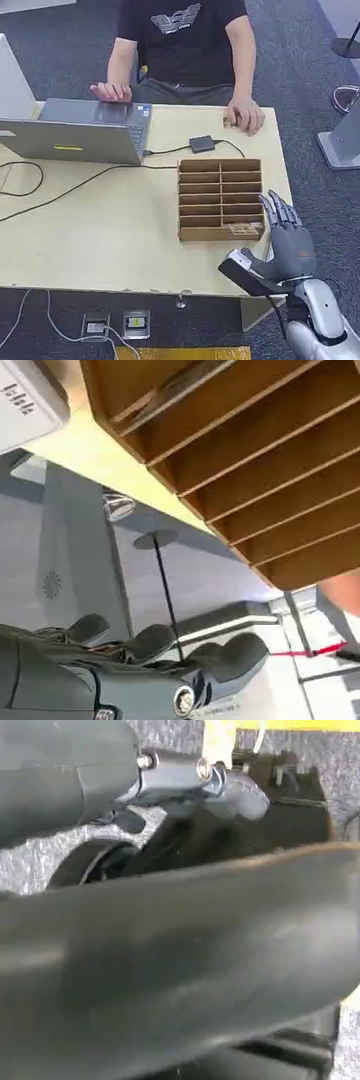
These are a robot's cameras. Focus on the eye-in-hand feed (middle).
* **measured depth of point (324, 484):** 0.2 m
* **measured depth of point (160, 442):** 0.2 m
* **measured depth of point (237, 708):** 5.3 m
